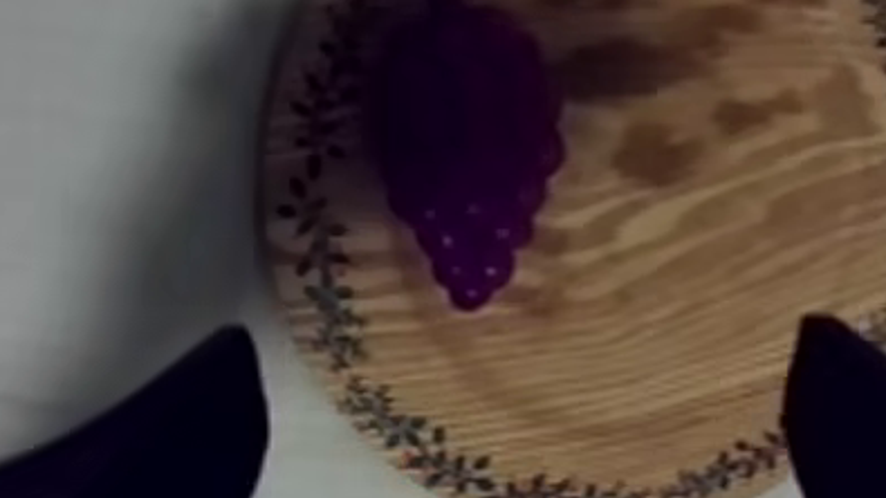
the grapes located at column 460, row 158 width, estimated: 2.8 inches
distance from the grapes located at column 460, row 158 to the board located at column 748, row 203: 5.4 inches
the grapes located at column 460, row 158 depth value: 11.3 inches
depth to the board located at column 748, row 203: 14.2 inches
